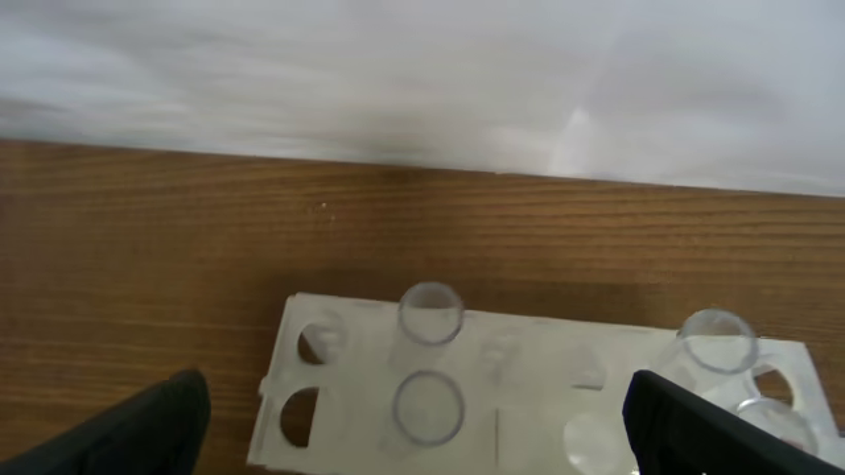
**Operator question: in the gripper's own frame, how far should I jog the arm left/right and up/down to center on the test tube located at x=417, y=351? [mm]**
left 1 millimetre, down 24 millimetres

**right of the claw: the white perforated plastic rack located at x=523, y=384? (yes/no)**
yes

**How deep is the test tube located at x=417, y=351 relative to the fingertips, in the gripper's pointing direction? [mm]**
~41 millimetres

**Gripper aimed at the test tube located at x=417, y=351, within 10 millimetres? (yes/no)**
no

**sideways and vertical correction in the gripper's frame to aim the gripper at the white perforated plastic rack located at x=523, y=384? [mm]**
right 33 millimetres, down 29 millimetres

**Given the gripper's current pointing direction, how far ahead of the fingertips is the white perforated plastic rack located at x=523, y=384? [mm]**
~35 millimetres

